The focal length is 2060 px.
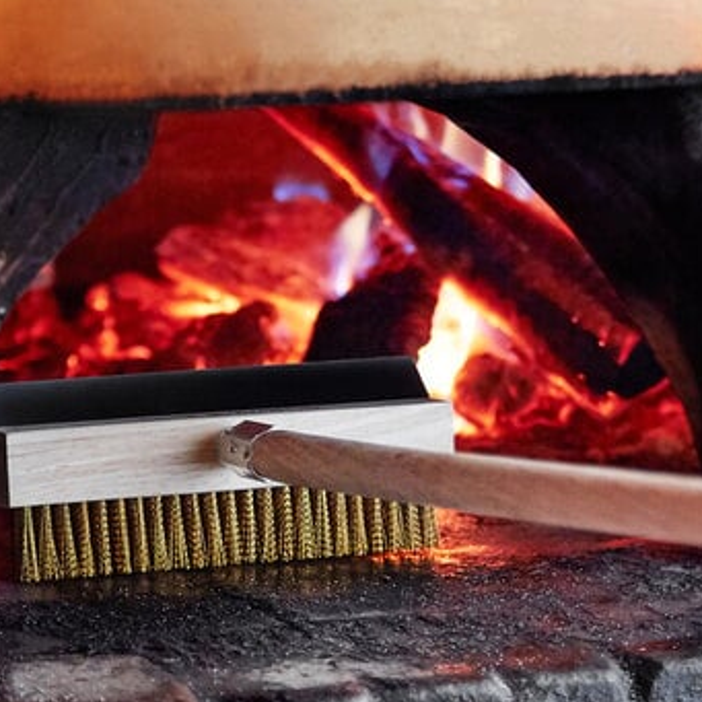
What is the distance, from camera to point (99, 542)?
5.67 feet

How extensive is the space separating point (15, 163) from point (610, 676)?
0.54m

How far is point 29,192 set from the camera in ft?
4.79

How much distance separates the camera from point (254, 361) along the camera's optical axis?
224 centimetres

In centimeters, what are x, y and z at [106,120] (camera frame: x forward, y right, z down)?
(146, -17, -16)

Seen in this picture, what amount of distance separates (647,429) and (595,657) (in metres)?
0.77

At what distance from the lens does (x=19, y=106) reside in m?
1.38

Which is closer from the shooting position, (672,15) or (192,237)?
(672,15)

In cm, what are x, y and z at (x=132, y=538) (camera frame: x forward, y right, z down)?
(174, -18, 16)

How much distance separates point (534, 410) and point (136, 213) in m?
0.51

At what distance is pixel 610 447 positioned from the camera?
6.99 feet

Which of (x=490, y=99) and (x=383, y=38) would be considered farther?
(x=490, y=99)

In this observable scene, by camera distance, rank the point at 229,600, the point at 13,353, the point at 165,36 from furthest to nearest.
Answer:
1. the point at 13,353
2. the point at 229,600
3. the point at 165,36

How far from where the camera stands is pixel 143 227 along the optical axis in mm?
2380

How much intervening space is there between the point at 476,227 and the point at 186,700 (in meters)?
0.98

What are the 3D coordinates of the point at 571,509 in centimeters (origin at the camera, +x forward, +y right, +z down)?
(110, 12, 9)

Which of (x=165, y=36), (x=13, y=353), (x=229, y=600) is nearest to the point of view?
(x=165, y=36)

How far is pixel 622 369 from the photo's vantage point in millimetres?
2190

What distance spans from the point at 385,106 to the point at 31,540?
0.73m

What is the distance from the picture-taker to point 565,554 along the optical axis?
177 cm

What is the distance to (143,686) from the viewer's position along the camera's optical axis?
138cm

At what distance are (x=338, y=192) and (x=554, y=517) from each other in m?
1.31

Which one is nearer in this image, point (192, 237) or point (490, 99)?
point (490, 99)
